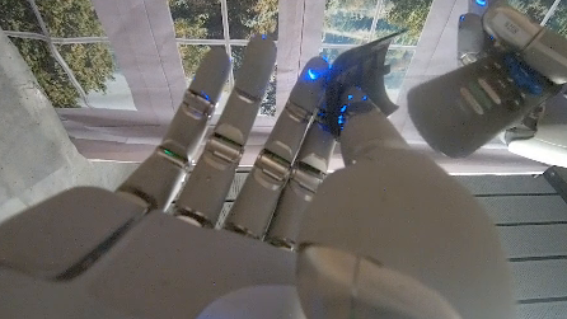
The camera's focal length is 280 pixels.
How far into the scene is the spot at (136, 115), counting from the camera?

783 millimetres.

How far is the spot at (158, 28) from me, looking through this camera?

622 millimetres.

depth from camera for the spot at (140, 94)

737 millimetres.

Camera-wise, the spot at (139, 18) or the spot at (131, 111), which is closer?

The spot at (139, 18).

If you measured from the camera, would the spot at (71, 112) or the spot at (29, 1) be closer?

The spot at (29, 1).

